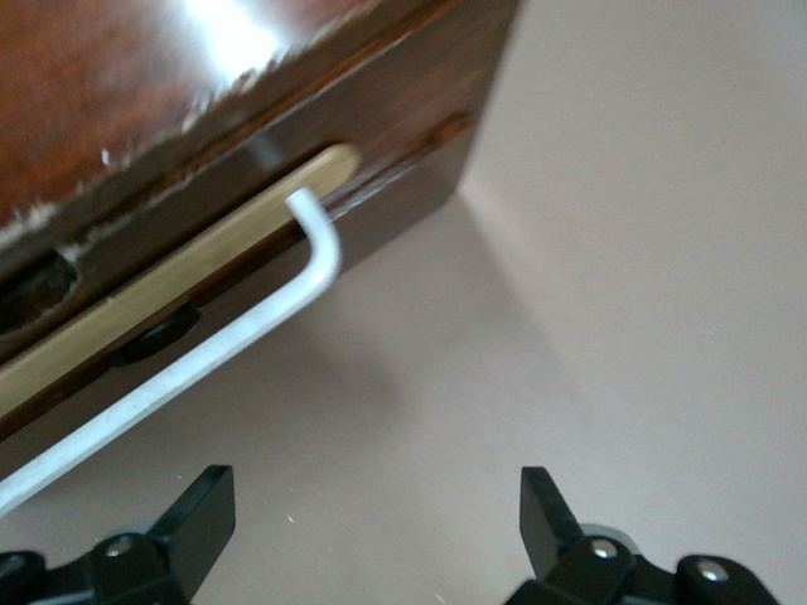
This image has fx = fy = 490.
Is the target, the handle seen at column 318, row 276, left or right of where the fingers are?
left
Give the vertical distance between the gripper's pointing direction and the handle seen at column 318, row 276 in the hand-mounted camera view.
up: 2.9 inches
